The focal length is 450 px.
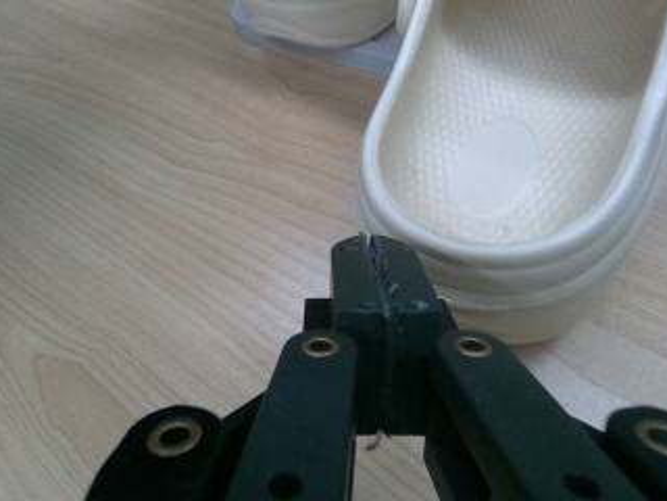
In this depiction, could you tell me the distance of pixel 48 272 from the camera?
21.5 centimetres

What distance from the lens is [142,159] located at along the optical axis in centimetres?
24.1

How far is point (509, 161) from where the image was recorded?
13.6 cm

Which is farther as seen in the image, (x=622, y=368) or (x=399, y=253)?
(x=622, y=368)

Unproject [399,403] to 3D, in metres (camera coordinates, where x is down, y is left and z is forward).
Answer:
(0.027, -0.011, 0.079)

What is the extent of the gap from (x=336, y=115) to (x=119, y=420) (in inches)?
6.54

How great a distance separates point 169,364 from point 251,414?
124mm

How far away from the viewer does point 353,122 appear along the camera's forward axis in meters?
0.223

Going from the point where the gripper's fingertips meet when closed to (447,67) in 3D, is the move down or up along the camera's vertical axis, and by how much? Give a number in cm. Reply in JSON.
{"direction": "up", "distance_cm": 6.6}

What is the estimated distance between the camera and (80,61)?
30.0 centimetres

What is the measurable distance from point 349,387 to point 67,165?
24.9cm

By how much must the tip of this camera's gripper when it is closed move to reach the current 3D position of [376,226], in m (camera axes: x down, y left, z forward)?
(-0.013, -0.002, 0.003)

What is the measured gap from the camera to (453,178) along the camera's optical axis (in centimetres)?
13.3

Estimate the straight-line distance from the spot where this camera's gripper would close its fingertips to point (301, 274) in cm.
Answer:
7.8

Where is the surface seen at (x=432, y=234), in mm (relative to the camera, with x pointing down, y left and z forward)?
(-3, -21, 98)

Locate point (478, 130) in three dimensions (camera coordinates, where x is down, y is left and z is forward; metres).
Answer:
(-0.038, -0.046, 0.143)

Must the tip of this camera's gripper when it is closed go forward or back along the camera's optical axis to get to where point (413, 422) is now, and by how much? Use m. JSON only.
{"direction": "back", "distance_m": 0.033}

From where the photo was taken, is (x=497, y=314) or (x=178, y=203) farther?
(x=178, y=203)

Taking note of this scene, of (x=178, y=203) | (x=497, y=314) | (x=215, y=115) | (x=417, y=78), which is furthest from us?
(x=215, y=115)

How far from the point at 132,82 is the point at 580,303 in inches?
10.64

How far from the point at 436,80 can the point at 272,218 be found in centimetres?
9.4

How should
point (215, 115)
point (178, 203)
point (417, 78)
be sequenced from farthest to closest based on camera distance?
point (215, 115)
point (178, 203)
point (417, 78)

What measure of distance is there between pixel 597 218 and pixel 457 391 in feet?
0.184

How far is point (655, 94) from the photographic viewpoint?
0.101 metres

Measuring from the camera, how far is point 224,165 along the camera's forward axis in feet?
0.742

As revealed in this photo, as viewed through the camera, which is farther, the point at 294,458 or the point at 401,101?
the point at 401,101

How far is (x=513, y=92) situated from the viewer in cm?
15.0
